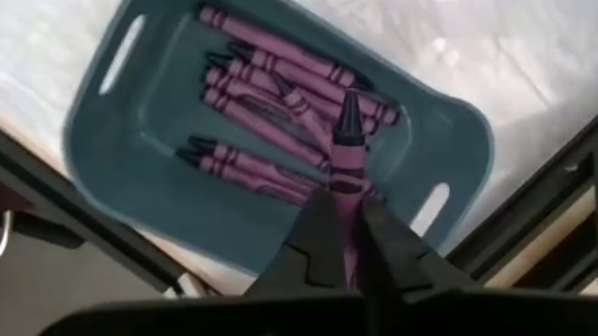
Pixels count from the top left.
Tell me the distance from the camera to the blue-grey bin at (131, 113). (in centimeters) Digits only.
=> 20.0
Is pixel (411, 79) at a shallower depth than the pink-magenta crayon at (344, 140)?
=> No.
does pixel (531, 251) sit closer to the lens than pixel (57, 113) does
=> No.
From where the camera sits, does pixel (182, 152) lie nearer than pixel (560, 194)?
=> Yes.
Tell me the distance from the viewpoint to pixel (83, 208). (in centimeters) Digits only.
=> 21.9
